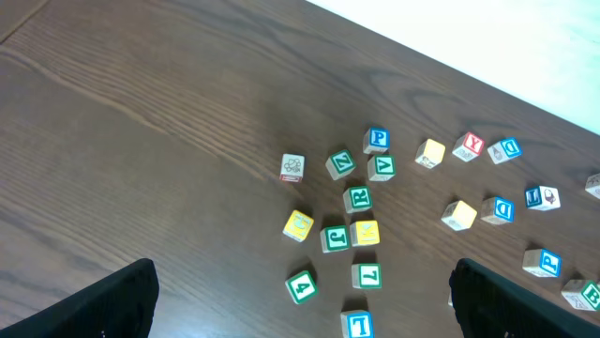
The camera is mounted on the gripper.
<question>What's the remaining forward stroke to the blue-edged cube at pixel <357, 322>?</question>
<answer>Something like 17.8 centimetres.</answer>
<question>Left or right: which way must the jaws travel to line up with the blue-edged cube at pixel <357, 322>?</question>
<answer>Right, that's it.</answer>
